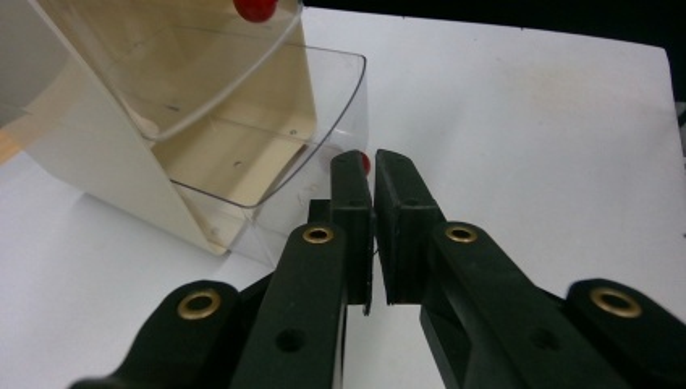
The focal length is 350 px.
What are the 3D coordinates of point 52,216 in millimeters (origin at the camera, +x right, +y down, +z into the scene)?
(-213, 16, 257)

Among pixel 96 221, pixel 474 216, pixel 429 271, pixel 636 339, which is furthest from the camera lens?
pixel 96 221

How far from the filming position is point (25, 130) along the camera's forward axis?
0.19 meters

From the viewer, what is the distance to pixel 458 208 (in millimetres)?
231

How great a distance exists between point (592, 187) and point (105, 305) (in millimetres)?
317

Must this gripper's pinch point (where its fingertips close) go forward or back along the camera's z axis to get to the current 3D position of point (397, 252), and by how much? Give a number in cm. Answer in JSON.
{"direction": "back", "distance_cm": 2.8}

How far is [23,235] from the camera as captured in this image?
248 mm

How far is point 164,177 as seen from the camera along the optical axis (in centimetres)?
15.1

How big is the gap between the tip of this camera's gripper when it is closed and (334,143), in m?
0.07

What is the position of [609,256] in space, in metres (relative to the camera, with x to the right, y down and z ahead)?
(0.153, 0.036, 0.200)

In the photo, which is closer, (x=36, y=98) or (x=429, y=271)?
(x=429, y=271)

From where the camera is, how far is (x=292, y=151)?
252 mm

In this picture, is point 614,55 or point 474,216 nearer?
point 474,216

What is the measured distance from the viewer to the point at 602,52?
325 millimetres

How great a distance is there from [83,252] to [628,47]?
48.5 cm

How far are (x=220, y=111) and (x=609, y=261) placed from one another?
0.939 ft

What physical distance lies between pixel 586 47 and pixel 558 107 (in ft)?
0.34

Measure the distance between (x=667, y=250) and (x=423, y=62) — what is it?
0.24m

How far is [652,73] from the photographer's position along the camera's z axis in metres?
0.30

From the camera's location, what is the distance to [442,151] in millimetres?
264

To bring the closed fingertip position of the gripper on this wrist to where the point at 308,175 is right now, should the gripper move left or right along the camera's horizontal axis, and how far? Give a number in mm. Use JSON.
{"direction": "left", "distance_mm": 26}

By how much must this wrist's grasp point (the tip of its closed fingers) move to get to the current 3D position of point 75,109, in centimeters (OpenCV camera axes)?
(-11.6, -3.6, 2.7)

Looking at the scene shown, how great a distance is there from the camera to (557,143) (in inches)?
10.18

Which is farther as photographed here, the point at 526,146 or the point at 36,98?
the point at 526,146

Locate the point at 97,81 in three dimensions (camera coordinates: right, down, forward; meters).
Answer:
(-0.080, -0.037, 0.115)

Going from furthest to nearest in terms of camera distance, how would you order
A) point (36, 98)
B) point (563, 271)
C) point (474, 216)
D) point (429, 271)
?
point (474, 216) → point (563, 271) → point (36, 98) → point (429, 271)

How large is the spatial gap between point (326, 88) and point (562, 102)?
197 millimetres
